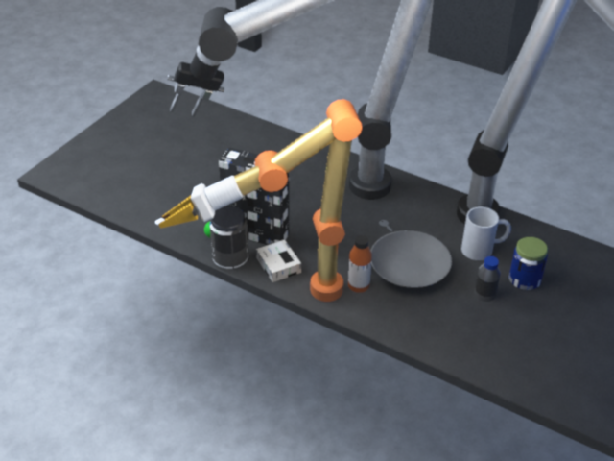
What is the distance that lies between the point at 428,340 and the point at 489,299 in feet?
0.61

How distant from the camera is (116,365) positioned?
2795mm

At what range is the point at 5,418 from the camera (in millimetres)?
2645

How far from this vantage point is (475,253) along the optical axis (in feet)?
6.87

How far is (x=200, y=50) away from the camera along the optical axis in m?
1.95

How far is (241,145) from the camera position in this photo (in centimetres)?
243.2

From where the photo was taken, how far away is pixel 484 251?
2.09m

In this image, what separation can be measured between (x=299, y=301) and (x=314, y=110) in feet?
6.34

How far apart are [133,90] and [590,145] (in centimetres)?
192.2

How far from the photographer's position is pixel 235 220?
6.607 feet

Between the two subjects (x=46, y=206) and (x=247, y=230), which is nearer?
(x=247, y=230)

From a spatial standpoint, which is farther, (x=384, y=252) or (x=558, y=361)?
(x=384, y=252)

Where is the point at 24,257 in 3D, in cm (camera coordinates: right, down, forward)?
(-97.7, 9.4, 314.7)

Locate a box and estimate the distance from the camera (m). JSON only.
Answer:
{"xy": [278, 260], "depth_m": 2.058}

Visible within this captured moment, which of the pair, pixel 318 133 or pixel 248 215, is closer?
pixel 318 133

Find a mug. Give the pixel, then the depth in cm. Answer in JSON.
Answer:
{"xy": [482, 232], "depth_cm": 205.1}

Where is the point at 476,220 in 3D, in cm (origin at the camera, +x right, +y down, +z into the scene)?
(39.3, -2.3, 211.5)

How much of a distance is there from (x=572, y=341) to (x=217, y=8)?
1.03 metres

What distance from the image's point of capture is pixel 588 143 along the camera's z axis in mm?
3665
